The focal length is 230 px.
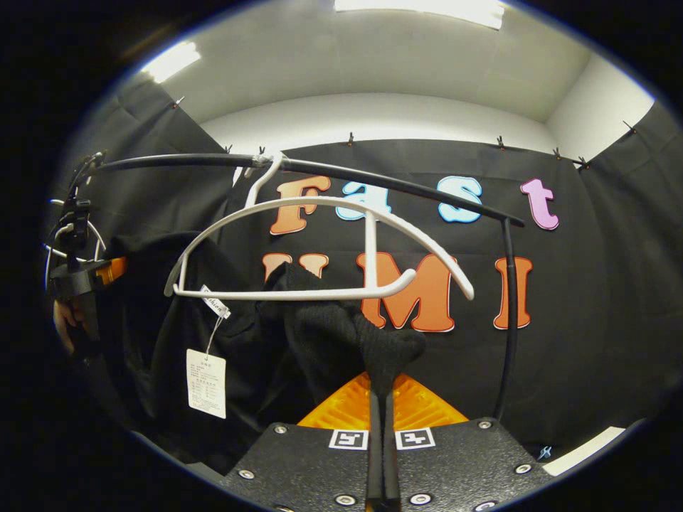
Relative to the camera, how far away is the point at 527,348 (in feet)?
1.926

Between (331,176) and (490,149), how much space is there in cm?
106.0

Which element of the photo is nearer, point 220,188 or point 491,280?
point 491,280

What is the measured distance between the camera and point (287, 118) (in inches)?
54.80

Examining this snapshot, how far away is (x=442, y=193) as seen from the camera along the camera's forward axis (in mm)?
310

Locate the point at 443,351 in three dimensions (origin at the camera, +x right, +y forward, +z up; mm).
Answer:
(359, 698, -397)

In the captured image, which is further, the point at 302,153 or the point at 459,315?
the point at 302,153

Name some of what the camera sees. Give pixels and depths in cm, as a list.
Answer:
- rail [374, 178]: 29.2 cm

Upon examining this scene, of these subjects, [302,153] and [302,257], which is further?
[302,153]

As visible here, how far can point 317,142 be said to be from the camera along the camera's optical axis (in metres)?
1.222

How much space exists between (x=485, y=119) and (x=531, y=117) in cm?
82.0

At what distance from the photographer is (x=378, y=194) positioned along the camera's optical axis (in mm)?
964

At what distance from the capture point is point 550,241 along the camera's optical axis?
635mm

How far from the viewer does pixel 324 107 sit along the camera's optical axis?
1.345 m

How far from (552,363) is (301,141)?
1.896 metres

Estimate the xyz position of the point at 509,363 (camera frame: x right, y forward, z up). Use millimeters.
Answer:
(275, 264, -207)

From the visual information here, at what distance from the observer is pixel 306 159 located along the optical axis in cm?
117.9

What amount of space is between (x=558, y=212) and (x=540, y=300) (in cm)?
46.5
